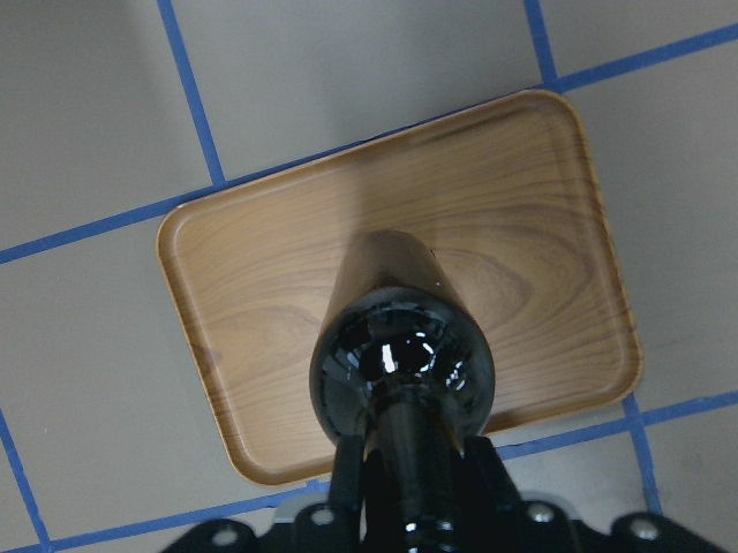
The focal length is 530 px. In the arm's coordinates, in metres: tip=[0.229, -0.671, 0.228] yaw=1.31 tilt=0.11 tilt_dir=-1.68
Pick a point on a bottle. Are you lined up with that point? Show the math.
Bottle: at (404, 364)
Spot straight below the gripper: (423, 318)
Offset right in the picture: about -0.005 m
Offset up in the picture: about 0.022 m, ignoring height (the point only appears below the landing spot because of the viewpoint)
Picture right, in the arm's axes = (cos(yaw), sin(yaw)) = (cos(1.31), sin(1.31)) = (0.258, 0.966)
Picture up, in the arm's axes = (-sin(yaw), cos(yaw)) = (-0.966, 0.258)
Move = offset right * picture right + offset up * picture up = -0.005 * (0.258, 0.966) + 0.022 * (-0.966, 0.258) = (-0.023, 0.001) m
Goal = tip + move = (0.229, -0.671) + (-0.023, 0.001) = (0.206, -0.670) m
Distance to move = sqrt((-0.023)^2 + 0.001^2) = 0.023 m
Lined up (within 0.02 m)? 0.023 >= 0.02, so no
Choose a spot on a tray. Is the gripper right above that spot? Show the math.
Tray: at (506, 230)
Spot straight below the gripper: (423, 318)
Offset right in the picture: about 0.058 m
Offset up in the picture: about 0.063 m
Picture right, in the arm's axes = (cos(yaw), sin(yaw)) = (cos(1.31), sin(1.31)) = (0.258, 0.966)
Picture up, in the arm's axes = (-sin(yaw), cos(yaw)) = (-0.966, 0.258)
Move = offset right * picture right + offset up * picture up = 0.058 * (0.258, 0.966) + 0.063 * (-0.966, 0.258) = (-0.046, 0.072) m
Goal = tip + move = (0.229, -0.671) + (-0.046, 0.072) = (0.183, -0.599) m
Distance to move = sqrt((-0.046)^2 + 0.072^2) = 0.085 m
Lined up (within 0.02 m)? 0.085 >= 0.02, so no
